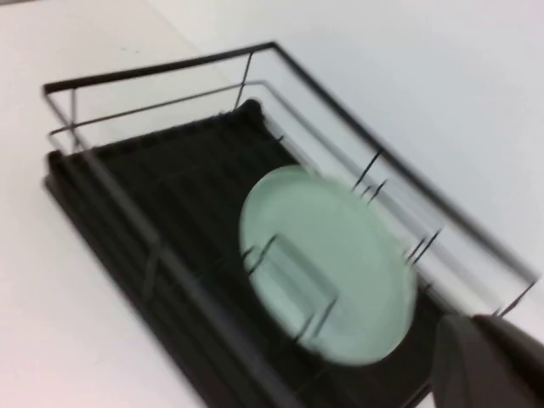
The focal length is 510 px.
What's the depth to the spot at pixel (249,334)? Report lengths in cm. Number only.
50.0
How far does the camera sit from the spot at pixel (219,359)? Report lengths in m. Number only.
0.474
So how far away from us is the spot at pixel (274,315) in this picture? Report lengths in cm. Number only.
51.9
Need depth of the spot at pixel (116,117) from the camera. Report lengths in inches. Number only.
25.1
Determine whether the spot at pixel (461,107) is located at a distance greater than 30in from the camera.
No
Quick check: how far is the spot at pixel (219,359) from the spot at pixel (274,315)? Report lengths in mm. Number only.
75
